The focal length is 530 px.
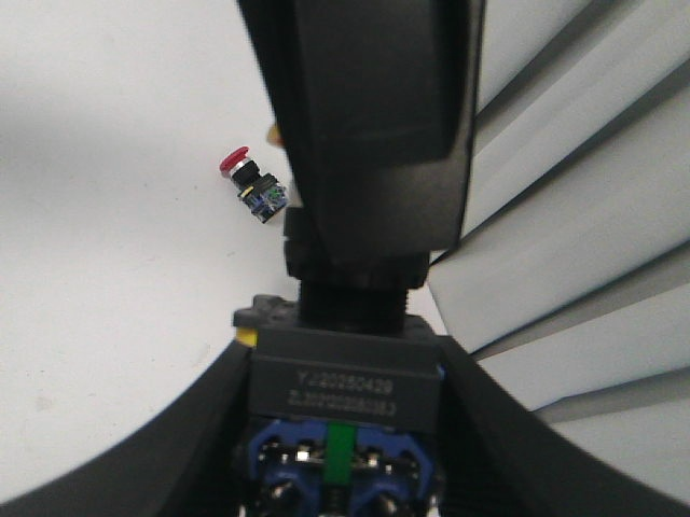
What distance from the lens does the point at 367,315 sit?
0.098 metres

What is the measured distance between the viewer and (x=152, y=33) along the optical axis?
61.2cm

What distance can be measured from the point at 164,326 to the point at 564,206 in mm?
386

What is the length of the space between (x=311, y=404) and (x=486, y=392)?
3.0 cm

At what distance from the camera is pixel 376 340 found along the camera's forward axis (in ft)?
0.301

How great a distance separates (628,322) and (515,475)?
1.455ft

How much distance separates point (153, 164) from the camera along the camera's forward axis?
528 millimetres

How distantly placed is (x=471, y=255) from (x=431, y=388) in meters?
0.543

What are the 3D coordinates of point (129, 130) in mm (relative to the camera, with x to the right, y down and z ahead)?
(-210, -114, 530)

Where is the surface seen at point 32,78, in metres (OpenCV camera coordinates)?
(-0.288, -0.157, 0.499)

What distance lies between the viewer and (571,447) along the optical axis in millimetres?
74

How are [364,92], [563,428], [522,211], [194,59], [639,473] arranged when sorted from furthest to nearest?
[194,59]
[522,211]
[563,428]
[639,473]
[364,92]

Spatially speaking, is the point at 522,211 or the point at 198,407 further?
the point at 522,211

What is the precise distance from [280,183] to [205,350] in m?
0.222

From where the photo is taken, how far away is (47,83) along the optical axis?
505 mm

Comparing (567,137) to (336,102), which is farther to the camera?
(567,137)

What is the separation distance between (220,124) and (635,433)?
1.671 ft

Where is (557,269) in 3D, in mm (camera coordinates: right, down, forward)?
(205, 23, 507)

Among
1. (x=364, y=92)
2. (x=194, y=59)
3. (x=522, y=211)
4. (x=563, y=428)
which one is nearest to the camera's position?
(x=364, y=92)

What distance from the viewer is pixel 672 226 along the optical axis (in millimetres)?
425

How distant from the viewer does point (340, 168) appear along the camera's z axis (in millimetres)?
83

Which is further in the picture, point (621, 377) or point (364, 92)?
point (621, 377)

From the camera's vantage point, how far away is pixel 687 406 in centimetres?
42.4
